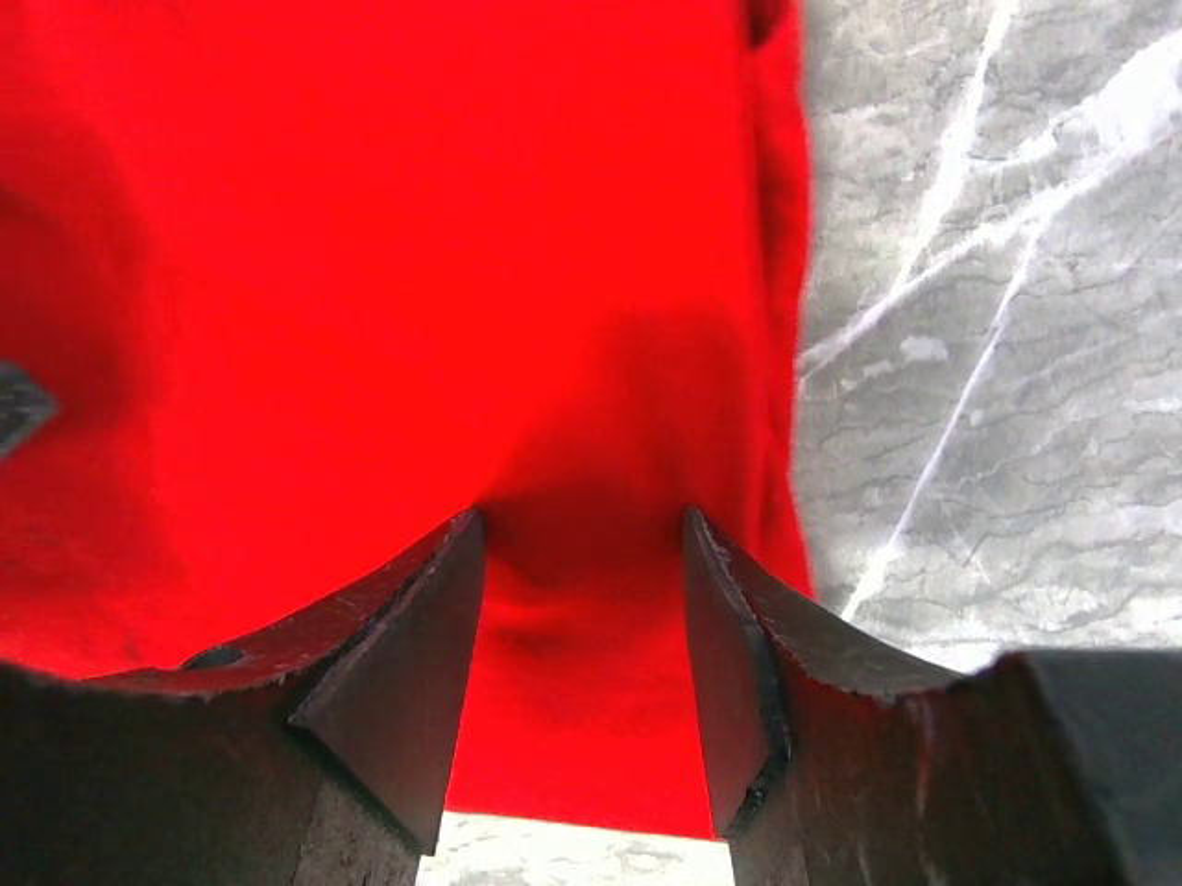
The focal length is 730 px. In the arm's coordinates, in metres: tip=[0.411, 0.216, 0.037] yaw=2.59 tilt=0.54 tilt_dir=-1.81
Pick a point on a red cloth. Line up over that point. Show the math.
Red cloth: at (359, 268)
Where the gripper would land: (587, 513)
Offset right in the picture ≈ -0.046 m
Offset up in the picture ≈ 0.050 m
Picture right, in the arm's axes = (cos(yaw), sin(yaw)) = (cos(2.59), sin(2.59)) = (-0.852, 0.524)
Picture up, in the arm's axes = (-sin(yaw), cos(yaw)) = (-0.524, -0.852)
Move = offset right · picture right + offset up · picture up = -0.046 · (-0.852, 0.524) + 0.050 · (-0.524, -0.852) = (0.013, -0.067) m
New position = tip + move = (0.411, 0.216) + (0.013, -0.067) = (0.424, 0.149) m
Distance to move = √(0.013² + (-0.067)²) = 0.068 m
Lined up already (within 0.02 m)? 0.068 ≥ 0.02, so no
